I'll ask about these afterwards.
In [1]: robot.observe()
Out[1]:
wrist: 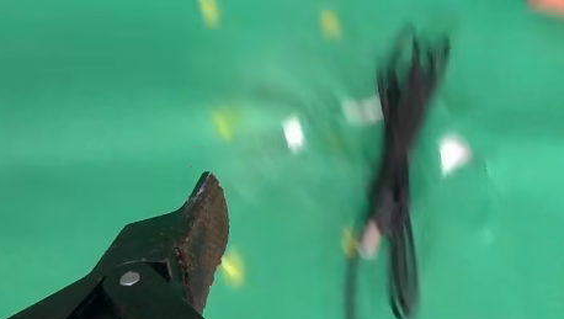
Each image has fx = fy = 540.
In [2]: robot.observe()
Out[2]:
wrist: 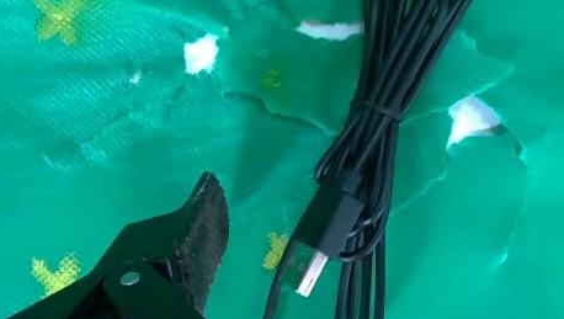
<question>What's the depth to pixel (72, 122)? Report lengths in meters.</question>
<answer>0.159 m</answer>
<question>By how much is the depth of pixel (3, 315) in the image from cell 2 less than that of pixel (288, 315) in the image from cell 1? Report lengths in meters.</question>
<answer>0.113 m</answer>
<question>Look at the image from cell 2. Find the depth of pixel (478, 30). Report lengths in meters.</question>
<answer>0.178 m</answer>
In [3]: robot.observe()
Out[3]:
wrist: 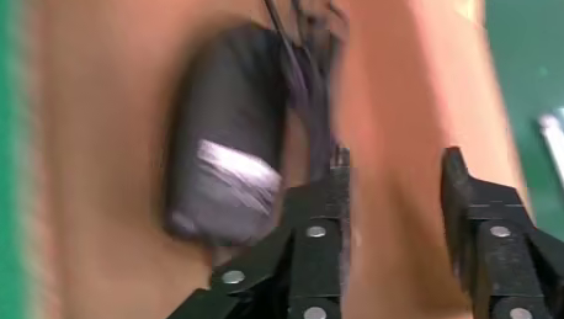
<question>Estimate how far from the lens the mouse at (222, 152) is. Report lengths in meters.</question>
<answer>0.246 m</answer>
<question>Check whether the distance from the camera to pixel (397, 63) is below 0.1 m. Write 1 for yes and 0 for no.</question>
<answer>0</answer>
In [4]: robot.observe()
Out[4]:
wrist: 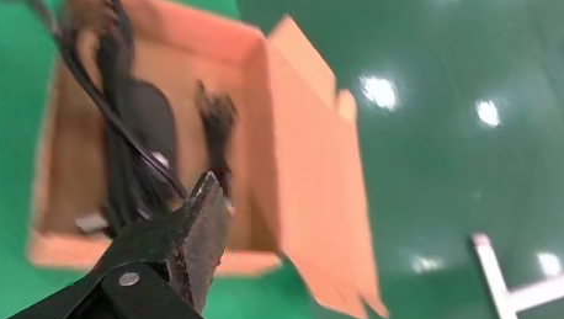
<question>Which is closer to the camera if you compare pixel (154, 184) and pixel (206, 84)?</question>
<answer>pixel (154, 184)</answer>
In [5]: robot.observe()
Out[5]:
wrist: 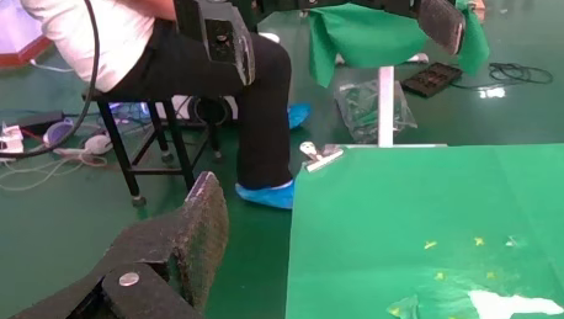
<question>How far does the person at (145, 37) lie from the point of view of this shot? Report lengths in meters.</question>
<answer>1.161 m</answer>
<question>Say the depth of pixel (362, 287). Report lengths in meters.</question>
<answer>0.645 m</answer>
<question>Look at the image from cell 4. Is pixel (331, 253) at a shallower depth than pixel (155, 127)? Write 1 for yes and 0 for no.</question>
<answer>0</answer>
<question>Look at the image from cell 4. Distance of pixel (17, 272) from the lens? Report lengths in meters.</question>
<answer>0.402 m</answer>
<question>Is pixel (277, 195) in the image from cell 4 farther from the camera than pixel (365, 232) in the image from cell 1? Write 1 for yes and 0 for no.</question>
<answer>1</answer>
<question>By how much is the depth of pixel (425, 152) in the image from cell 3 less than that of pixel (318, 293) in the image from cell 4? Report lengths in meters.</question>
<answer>0.230 m</answer>
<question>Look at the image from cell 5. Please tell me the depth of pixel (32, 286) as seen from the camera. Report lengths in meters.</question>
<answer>1.502 m</answer>
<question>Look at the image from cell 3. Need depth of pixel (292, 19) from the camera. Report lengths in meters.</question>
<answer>0.308 m</answer>
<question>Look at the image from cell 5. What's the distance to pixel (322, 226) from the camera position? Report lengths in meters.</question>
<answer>0.742 m</answer>
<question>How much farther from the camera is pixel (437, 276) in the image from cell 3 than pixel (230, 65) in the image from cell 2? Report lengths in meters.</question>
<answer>0.113 m</answer>
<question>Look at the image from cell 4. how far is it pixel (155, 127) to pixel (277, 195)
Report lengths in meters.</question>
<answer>0.121 m</answer>
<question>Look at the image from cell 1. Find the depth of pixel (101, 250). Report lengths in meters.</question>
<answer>0.269 m</answer>
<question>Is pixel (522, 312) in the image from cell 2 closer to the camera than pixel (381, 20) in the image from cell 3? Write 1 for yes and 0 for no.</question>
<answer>1</answer>
